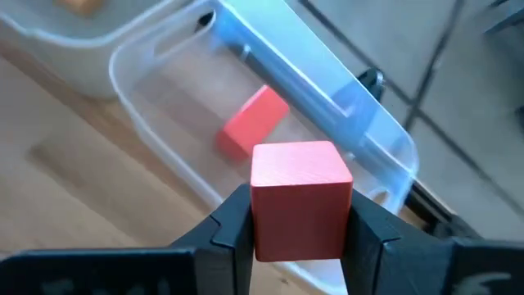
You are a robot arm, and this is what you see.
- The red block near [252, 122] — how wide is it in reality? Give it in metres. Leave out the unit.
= 0.030
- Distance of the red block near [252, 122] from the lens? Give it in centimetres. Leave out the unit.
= 21.3
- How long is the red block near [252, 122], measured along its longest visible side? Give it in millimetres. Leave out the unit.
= 69
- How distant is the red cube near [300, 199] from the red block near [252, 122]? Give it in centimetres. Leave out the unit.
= 14.1
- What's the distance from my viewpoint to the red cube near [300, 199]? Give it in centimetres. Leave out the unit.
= 7.8
